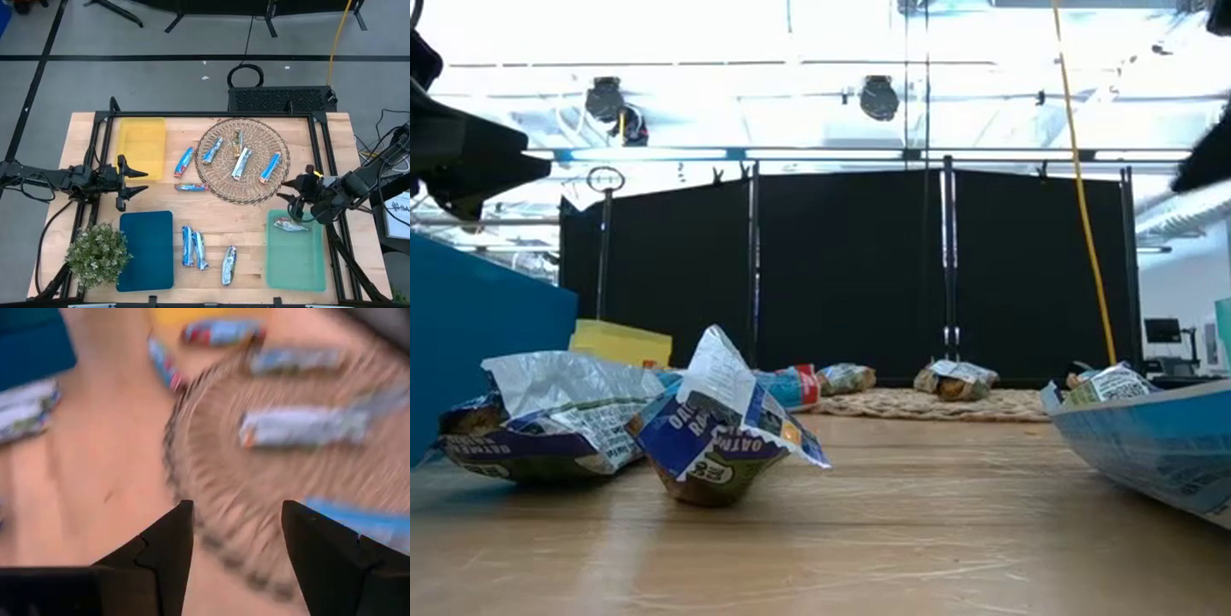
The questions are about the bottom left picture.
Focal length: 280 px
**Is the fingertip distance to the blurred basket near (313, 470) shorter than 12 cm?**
No

